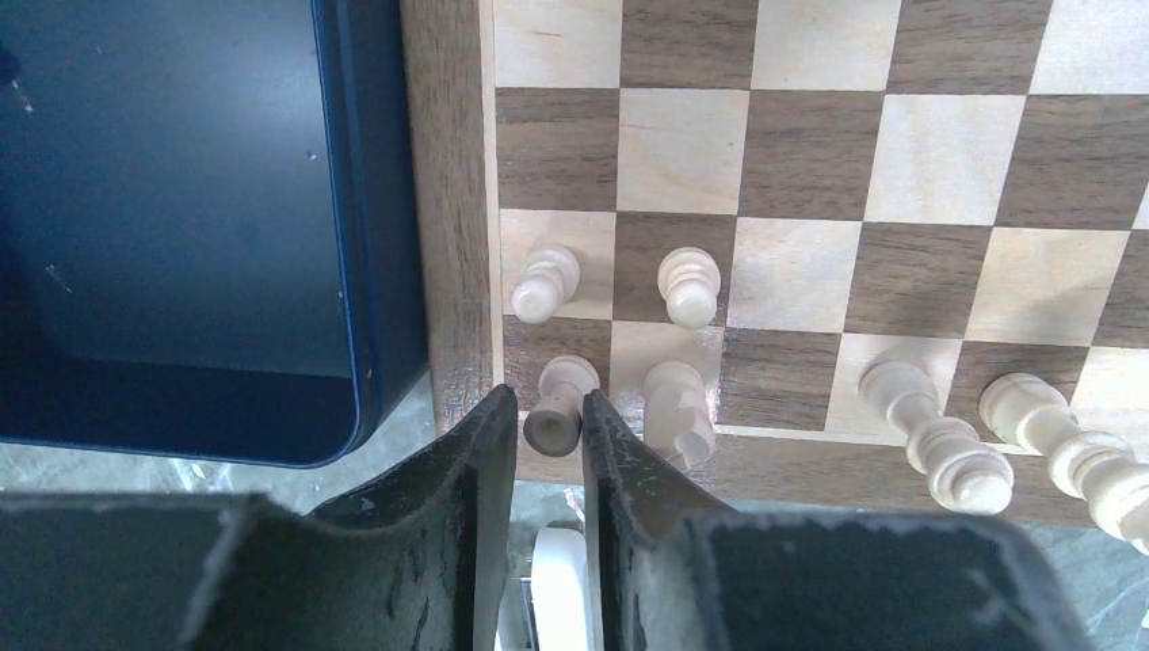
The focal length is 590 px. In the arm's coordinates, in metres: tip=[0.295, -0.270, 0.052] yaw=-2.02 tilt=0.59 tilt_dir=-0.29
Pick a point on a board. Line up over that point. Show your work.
Board: pixel (458, 204)
Going straight down, the gripper lands at: (548, 397)
Error right in the image ≈ -0.027 m
Error up in the image ≈ 0.046 m
Image right, in the arm's axes = (cos(yaw), sin(yaw)) = (cos(-2.02), sin(-2.02)) = (-0.434, -0.901)
Image up, in the arm's axes = (-sin(yaw), cos(yaw)) = (0.901, -0.434)
Move = error right × image right + error up × image up = -0.027 × (-0.434, -0.901) + 0.046 × (0.901, -0.434) = (0.053, 0.004) m
Goal = tip + move = (0.295, -0.270) + (0.053, 0.004) = (0.348, -0.266) m
Length of the move = √(0.053² + 0.004²) = 0.053 m
Lined up already (within 0.02 m)? 0.053 ≥ 0.02, so no
